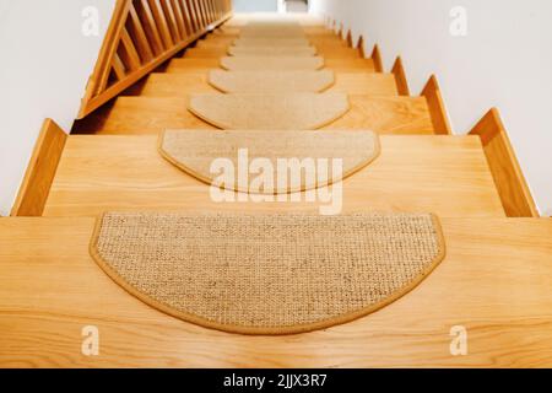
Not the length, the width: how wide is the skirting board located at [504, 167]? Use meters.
approximately 0.069 meters

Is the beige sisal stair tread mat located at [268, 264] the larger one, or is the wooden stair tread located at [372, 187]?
the wooden stair tread

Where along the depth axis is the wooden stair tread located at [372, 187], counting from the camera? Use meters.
approximately 1.007 meters

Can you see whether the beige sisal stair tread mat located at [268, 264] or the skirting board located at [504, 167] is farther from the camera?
the skirting board

